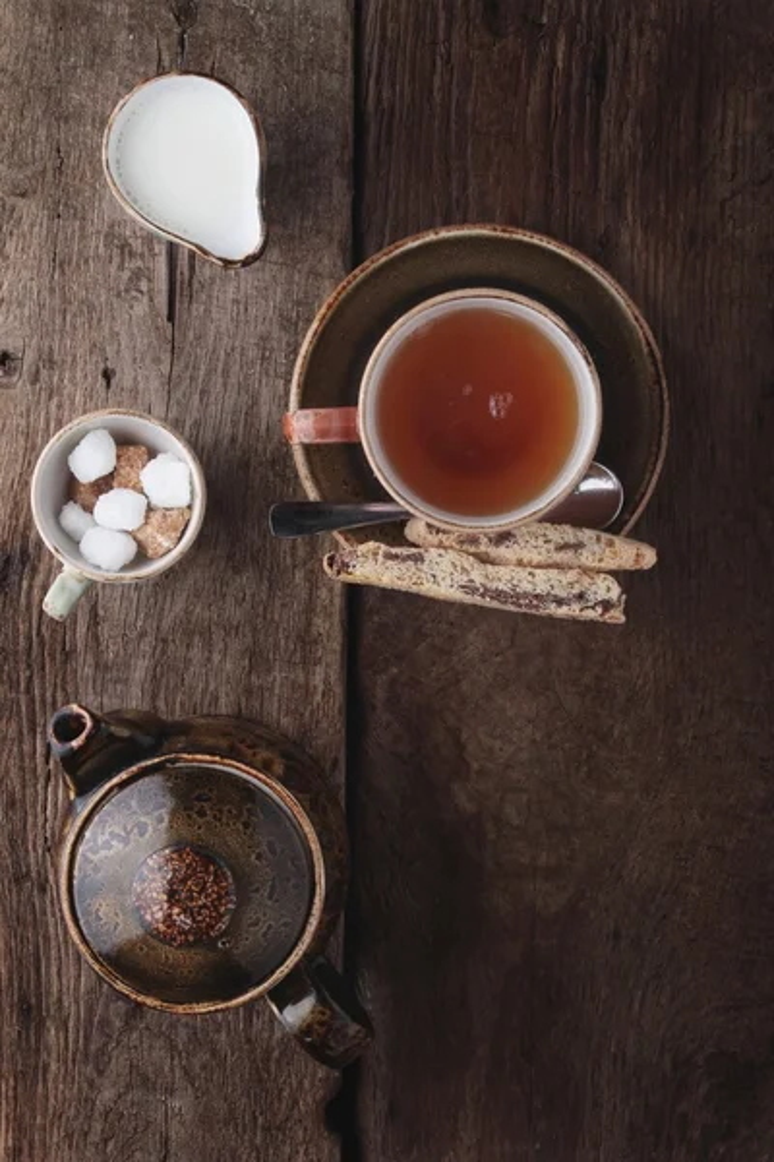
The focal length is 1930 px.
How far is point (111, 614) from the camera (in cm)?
82.7
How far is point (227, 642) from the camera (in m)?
0.826
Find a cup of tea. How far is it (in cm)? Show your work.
Position in the image: (471, 409)
Edge pixels: (285, 428), (598, 397)
Apparent span = sqrt((598 - 285)**2 + (428 - 397)**2) = 315 px
True span ~ 12.4 cm
Distance from the camera = focal length * true span / apparent span = 1930 * 12.4 / 315 = 76.0 cm
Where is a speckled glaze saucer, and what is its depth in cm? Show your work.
Position in the image: (471, 270)
Edge pixels: (304, 347), (660, 359)
Apparent span = sqrt((660 - 304)**2 + (359 - 347)**2) = 356 px
True span ~ 14.3 cm
Distance from the camera = focal length * true span / apparent span = 1930 * 14.3 / 356 = 77.5 cm
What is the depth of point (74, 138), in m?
0.823
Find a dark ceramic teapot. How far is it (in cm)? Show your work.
Position in the image: (208, 868)
Edge pixels: (76, 705), (351, 1058)
Apparent span = sqrt((351 - 76)**2 + (1058 - 705)**2) = 447 px
True span ~ 17.2 cm
Distance from the camera = focal length * true span / apparent span = 1930 * 17.2 / 447 = 74.3 cm
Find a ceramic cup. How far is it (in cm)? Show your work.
Position in the image: (370, 397)
Edge pixels: (285, 428), (598, 394)
Apparent span = sqrt((598 - 285)**2 + (428 - 394)**2) = 315 px
True span ~ 12.2 cm
Distance from the camera = focal length * true span / apparent span = 1930 * 12.2 / 315 = 74.7 cm
